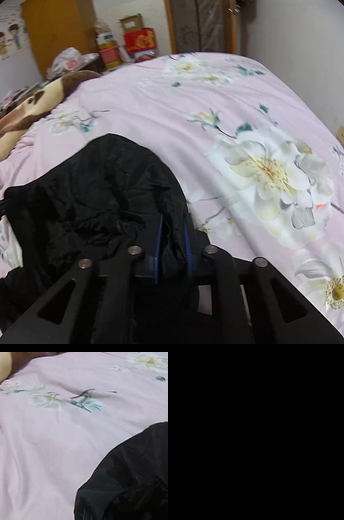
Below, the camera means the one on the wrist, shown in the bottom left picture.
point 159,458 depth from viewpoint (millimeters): 190
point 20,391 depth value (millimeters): 367
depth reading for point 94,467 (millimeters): 228
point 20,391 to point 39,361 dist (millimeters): 323
